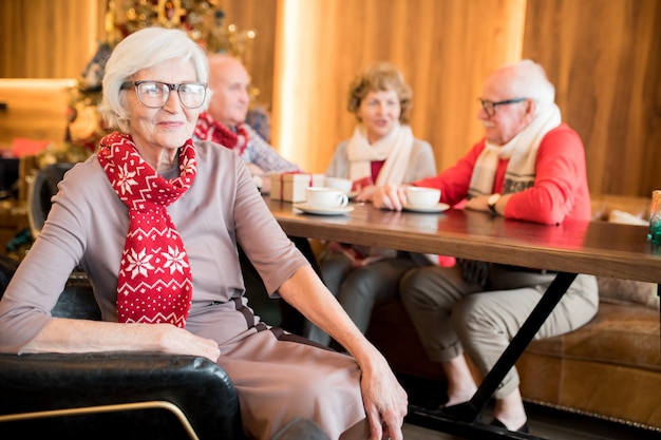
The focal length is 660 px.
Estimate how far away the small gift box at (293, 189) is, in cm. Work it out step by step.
Edge pixels: (270, 184), (322, 186)
Physical size ≈ 17.6 cm
Apparent size = sqrt((322 - 270)^2 + (186 - 184)^2) = 52 px
Distance = focal length * physical size / apparent size = 660 * 17.6 / 52 = 223.4 cm
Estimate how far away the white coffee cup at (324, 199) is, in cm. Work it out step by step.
Edge pixels: (305, 197), (348, 199)
Physical size ≈ 12.2 cm
Apparent size = sqrt((348 - 305)^2 + (199 - 197)^2) = 43 px
Distance = focal length * physical size / apparent size = 660 * 12.2 / 43 = 187.3 cm
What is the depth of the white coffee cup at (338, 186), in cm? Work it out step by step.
Edge pixels: (324, 179), (351, 187)
Physical size ≈ 9.9 cm
Apparent size = sqrt((351 - 324)^2 + (187 - 179)^2) = 28 px
Distance = focal length * physical size / apparent size = 660 * 9.9 / 28 = 233.4 cm
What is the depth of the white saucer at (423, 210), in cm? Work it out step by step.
Edge pixels: (403, 210), (449, 206)
Physical size ≈ 14.6 cm
Apparent size = sqrt((449 - 403)^2 + (210 - 206)^2) = 46 px
Distance = focal length * physical size / apparent size = 660 * 14.6 / 46 = 209.5 cm
